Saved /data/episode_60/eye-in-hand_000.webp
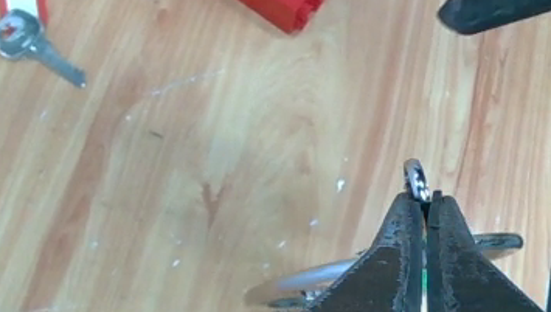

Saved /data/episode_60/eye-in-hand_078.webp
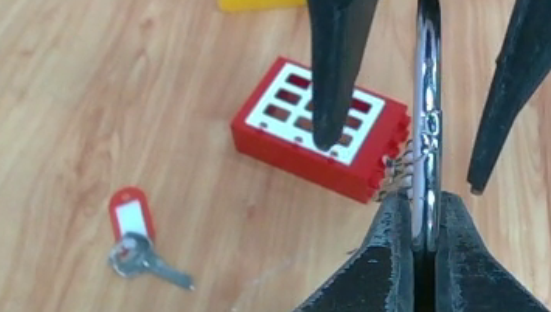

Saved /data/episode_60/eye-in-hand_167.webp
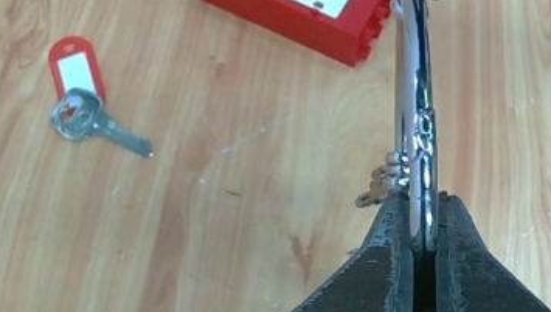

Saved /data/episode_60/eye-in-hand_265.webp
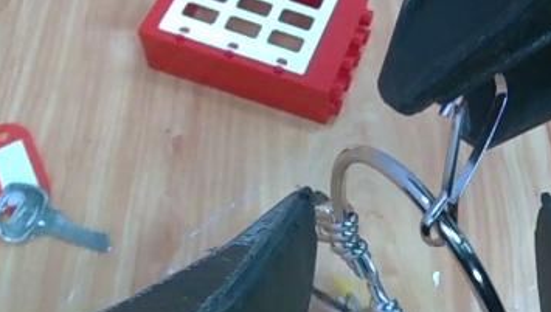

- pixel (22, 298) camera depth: 12.4 in
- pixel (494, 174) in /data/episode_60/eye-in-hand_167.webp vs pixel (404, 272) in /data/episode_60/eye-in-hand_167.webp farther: pixel (494, 174) in /data/episode_60/eye-in-hand_167.webp
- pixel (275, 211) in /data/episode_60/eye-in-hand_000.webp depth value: 15.0 in
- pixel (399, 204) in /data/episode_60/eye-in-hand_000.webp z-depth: 5.5 in
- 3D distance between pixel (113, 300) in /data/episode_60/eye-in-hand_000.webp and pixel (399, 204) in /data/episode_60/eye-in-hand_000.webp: 9.9 in
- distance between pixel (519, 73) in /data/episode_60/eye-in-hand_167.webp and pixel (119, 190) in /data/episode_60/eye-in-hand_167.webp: 8.8 in
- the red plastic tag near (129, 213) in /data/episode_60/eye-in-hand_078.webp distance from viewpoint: 17.5 in
